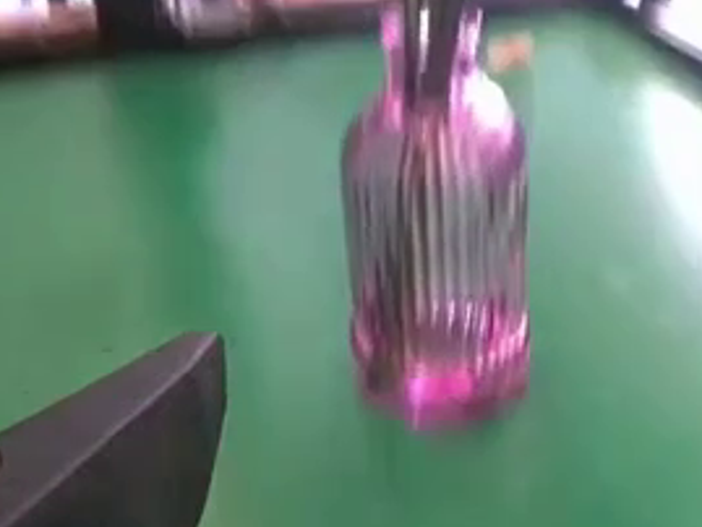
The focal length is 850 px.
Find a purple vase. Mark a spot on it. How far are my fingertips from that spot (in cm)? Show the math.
Where the fingertips would meet: pixel (523, 374), depth ≈ 10.9 cm
Purple vase: pixel (431, 147), depth ≈ 26.0 cm
Ahead = object depth - fingertip depth = 26.0 - 10.9 = 15.1 cm
Right of the fingertips ≈ -1.3 cm
Down from the fingertips ≈ -4.4 cm
Straight-line distance = √(ahead² + right² + down²) = √(15.1² + (-1.3)² + (-4.4)²) = 15.8 cm
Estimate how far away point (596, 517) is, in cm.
25.2
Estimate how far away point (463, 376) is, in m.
0.285
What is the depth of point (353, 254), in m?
0.292
